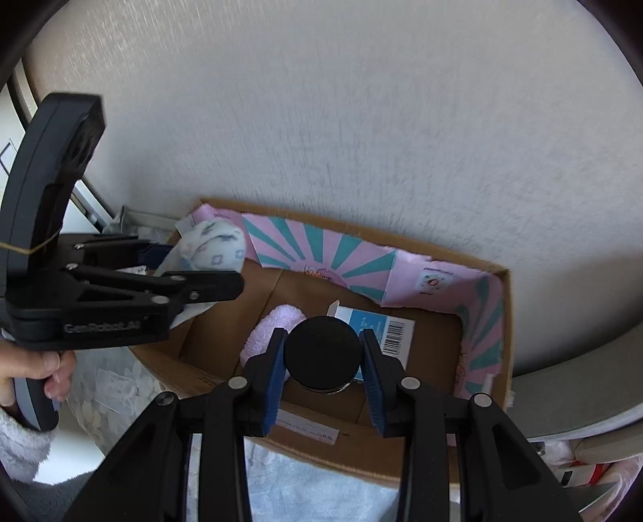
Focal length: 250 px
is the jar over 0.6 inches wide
yes
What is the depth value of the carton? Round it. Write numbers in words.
nine inches
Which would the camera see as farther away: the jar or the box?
the box
